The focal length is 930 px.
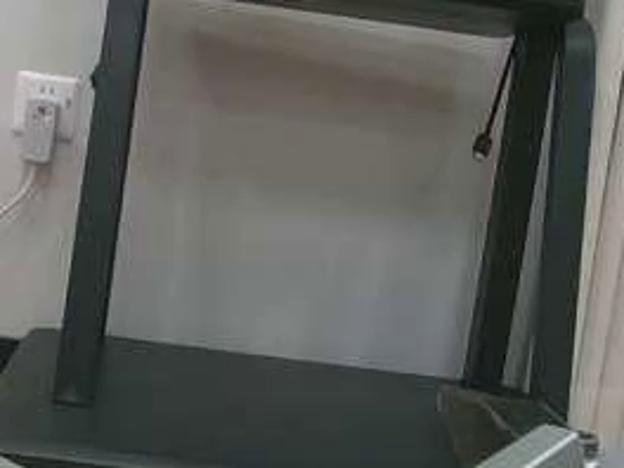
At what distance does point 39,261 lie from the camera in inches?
49.98

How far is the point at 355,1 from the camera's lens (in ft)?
3.560

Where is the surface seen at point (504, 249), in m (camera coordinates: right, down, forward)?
(0.242, 0.019, 1.236)

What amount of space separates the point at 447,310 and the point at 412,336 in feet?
0.209

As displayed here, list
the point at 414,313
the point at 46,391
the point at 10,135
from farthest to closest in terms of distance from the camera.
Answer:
the point at 414,313, the point at 10,135, the point at 46,391

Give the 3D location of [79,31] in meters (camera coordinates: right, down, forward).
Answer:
(-0.320, -0.278, 1.234)

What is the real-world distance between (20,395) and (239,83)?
53.8cm

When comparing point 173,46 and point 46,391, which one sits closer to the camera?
point 46,391

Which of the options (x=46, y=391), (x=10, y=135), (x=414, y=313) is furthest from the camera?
(x=414, y=313)

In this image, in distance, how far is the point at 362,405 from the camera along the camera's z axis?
1157mm

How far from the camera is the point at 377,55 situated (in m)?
1.318

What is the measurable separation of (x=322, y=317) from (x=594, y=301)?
1.188 feet

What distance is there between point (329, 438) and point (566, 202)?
1.218 ft

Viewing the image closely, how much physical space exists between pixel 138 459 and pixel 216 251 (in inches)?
18.70

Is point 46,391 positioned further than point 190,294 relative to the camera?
No

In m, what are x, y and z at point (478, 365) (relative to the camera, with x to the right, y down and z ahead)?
(0.213, 0.171, 1.262)

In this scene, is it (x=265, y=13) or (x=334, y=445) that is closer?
(x=334, y=445)

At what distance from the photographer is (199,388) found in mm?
1110

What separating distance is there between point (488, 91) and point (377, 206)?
0.228 meters

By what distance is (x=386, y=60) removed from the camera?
1322 millimetres

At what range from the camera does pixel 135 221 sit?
4.223ft

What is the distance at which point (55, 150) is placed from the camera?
124.6cm

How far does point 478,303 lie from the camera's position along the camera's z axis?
127.7 centimetres
